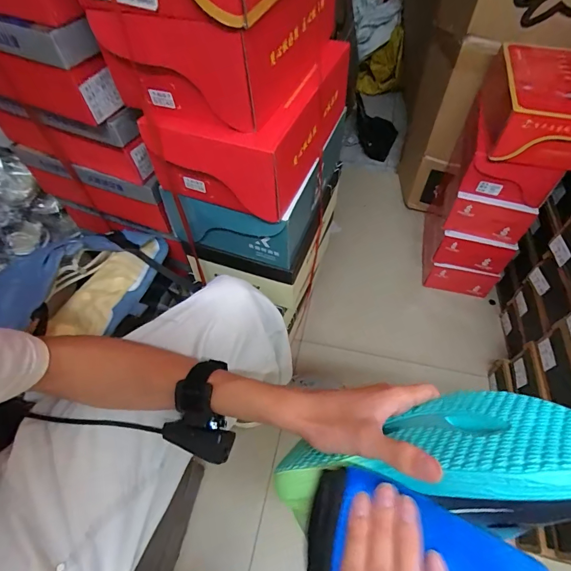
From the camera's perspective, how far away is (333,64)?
0.510 m

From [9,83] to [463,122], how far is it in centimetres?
106.5

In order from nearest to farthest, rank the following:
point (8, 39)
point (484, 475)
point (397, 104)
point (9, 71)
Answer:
point (484, 475), point (8, 39), point (9, 71), point (397, 104)

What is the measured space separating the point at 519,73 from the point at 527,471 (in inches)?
35.87

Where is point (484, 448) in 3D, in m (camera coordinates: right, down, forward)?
(0.138, 0.113, 0.248)

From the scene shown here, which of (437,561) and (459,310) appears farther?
(459,310)

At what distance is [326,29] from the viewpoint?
1.748 ft

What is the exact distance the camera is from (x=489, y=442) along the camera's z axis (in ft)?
0.826

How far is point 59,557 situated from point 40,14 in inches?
22.12

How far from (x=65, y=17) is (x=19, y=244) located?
0.548 metres

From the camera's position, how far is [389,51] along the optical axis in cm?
153.6

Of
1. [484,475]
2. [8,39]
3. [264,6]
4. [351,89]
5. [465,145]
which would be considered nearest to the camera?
[484,475]

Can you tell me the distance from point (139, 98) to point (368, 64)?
57.57 inches

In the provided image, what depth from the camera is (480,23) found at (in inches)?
32.67

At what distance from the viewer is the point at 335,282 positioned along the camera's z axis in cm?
107.9

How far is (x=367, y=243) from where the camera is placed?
4.100 feet

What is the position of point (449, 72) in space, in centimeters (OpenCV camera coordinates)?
(45.0, -58.7, 96.3)

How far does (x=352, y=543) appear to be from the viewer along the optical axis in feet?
0.829

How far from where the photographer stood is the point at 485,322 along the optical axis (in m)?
1.083

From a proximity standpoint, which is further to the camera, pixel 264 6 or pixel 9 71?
pixel 9 71

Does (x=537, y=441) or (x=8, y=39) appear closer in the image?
(x=537, y=441)

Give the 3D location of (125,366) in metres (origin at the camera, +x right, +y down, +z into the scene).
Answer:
(-0.159, 0.080, 0.366)

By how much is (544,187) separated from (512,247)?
0.174 meters
